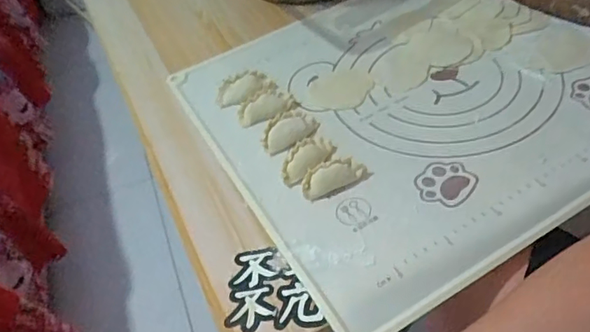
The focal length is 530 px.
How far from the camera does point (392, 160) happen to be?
1.553 feet

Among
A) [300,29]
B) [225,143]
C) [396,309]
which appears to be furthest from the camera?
[300,29]

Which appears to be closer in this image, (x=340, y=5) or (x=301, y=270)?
(x=301, y=270)

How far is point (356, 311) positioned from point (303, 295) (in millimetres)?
42

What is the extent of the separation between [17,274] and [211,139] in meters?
0.58

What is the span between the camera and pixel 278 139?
0.51 meters

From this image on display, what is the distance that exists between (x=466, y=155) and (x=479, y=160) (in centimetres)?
1.3

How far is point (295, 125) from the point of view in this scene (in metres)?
0.52

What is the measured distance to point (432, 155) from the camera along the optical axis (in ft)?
1.53

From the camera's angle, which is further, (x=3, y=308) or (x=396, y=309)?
(x=3, y=308)

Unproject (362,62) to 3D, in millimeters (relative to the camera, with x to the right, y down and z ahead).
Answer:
(76, -114, 587)

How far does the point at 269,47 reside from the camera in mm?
626

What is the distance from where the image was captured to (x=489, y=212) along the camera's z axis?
1.358ft

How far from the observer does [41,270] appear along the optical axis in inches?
38.78

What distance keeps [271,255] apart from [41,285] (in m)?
0.72

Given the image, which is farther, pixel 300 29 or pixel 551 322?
pixel 300 29

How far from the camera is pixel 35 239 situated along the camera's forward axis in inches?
39.62

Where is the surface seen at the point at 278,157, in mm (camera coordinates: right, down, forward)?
(-15, -7, 508)

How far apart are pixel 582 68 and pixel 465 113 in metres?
0.13

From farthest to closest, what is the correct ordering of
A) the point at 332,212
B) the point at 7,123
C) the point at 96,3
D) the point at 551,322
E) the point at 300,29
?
the point at 7,123 → the point at 96,3 → the point at 300,29 → the point at 332,212 → the point at 551,322

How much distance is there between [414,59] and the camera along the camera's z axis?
1.881 feet

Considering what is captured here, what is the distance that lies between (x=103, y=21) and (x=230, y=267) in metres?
0.45

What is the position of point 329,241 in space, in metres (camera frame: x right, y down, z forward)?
(0.028, 0.061, 0.424)
